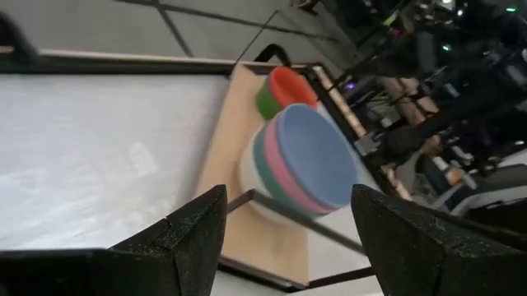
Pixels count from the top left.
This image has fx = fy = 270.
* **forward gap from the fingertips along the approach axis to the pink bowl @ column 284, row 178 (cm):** 17.4
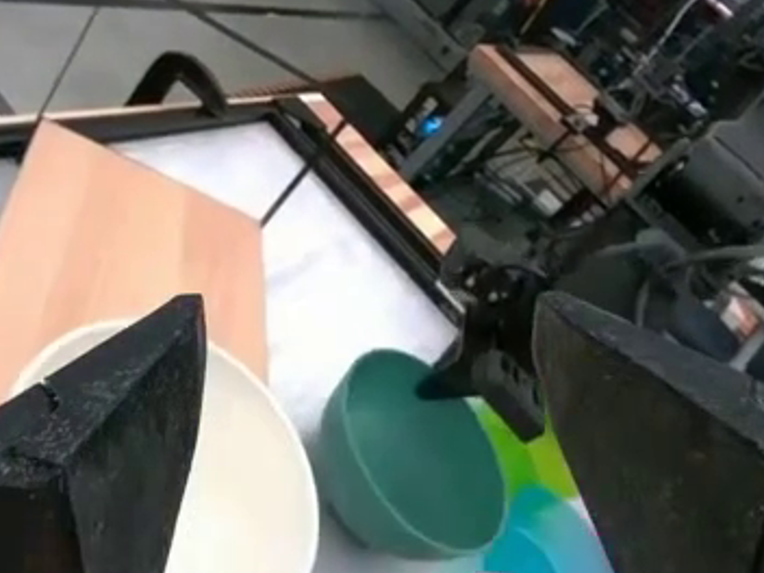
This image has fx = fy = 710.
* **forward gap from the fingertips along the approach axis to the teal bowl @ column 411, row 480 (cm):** 30.5
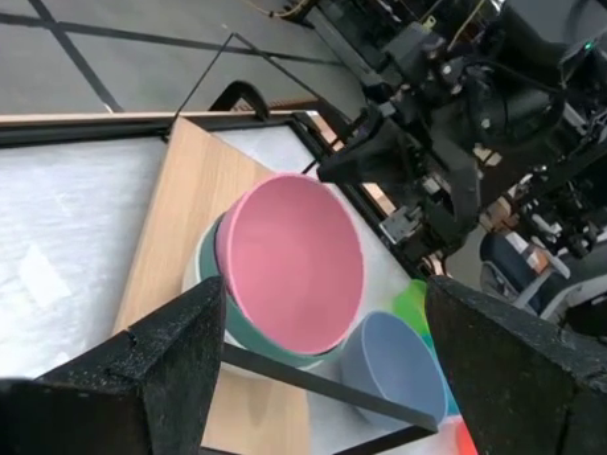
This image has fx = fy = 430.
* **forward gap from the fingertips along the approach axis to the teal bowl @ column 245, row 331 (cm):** 15.9
